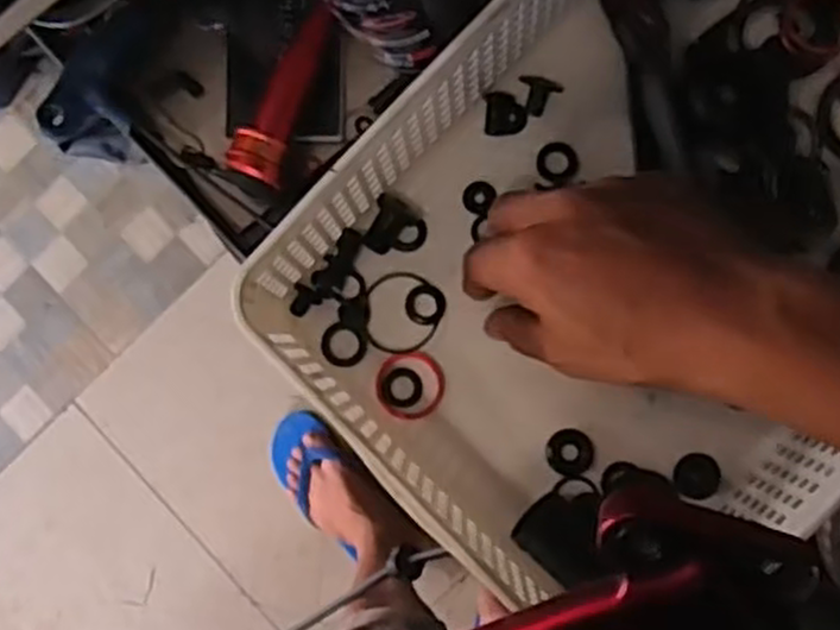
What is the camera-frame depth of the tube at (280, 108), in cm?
47.7
